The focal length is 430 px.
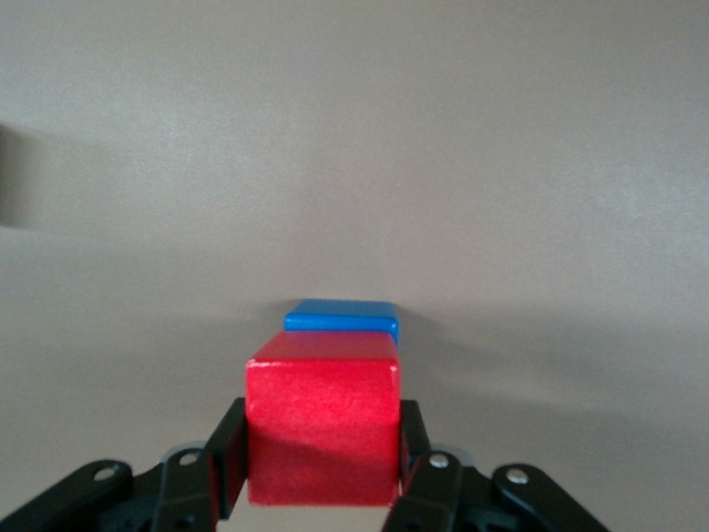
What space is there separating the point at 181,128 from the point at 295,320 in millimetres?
125

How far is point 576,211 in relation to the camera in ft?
0.73

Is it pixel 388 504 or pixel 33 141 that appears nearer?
pixel 388 504

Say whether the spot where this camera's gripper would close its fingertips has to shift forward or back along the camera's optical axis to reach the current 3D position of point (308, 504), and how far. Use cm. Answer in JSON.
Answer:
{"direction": "back", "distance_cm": 2.3}

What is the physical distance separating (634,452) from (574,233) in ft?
0.41

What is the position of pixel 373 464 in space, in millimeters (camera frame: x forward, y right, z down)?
(139, 5, 64)

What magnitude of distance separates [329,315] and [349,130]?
0.324ft

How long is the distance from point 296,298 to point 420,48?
0.480ft

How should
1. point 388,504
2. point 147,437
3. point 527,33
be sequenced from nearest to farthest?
point 388,504, point 527,33, point 147,437

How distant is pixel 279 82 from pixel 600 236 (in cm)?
18.7

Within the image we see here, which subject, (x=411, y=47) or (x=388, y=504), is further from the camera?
(x=411, y=47)

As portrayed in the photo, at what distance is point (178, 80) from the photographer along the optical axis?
0.23m

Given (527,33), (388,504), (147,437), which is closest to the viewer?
(388,504)

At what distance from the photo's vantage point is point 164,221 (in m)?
0.23

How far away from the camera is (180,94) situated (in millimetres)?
227

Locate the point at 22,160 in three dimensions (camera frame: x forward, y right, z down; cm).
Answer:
(23.2, -18.3, -5.9)

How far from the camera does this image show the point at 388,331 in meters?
0.19

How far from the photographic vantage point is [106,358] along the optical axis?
0.24m

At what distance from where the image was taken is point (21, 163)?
0.762ft

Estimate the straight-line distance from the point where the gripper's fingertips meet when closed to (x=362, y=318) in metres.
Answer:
0.05

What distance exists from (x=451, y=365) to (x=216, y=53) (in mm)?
208

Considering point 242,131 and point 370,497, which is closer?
point 370,497

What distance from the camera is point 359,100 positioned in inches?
8.80

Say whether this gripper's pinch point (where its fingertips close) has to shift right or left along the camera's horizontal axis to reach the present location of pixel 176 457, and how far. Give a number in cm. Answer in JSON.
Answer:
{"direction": "left", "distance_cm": 3.9}

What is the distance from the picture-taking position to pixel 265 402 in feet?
0.46

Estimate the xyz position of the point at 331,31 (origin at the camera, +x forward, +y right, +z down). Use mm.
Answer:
(221, -13, -123)

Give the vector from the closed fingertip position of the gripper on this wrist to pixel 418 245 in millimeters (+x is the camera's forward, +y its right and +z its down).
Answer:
(64, 43, -72)
